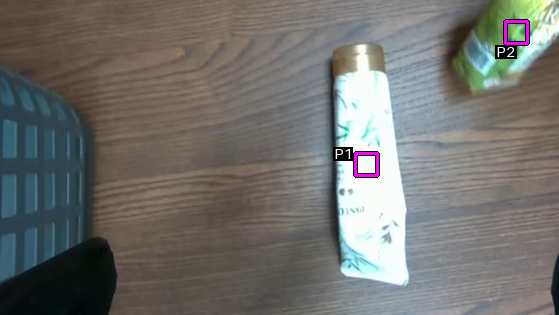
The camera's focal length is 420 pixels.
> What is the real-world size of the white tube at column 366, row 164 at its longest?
20.5 centimeters
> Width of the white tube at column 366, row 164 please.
5.7 centimeters
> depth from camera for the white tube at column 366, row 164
35.7 centimeters
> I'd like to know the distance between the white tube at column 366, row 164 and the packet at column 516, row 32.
15.7 centimeters
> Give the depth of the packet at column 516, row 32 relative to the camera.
31.7 centimeters
